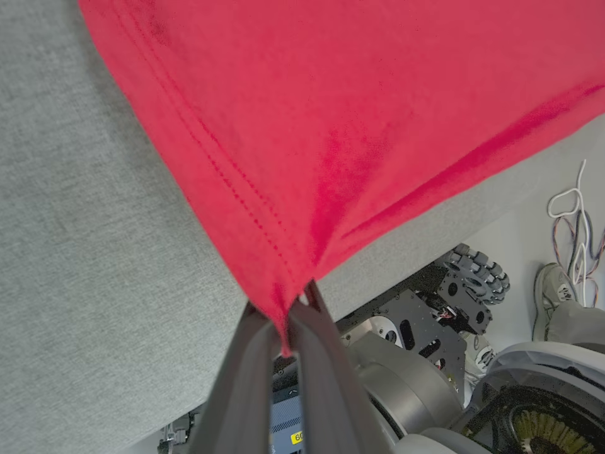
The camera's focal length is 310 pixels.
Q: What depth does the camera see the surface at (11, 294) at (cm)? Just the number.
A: 11.5
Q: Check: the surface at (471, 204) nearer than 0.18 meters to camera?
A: Nope.
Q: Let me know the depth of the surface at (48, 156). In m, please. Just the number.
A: 0.116
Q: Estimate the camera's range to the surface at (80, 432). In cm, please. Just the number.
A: 13.6
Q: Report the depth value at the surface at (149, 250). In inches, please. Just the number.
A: 5.5
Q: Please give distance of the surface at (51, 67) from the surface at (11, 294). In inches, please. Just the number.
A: 3.7
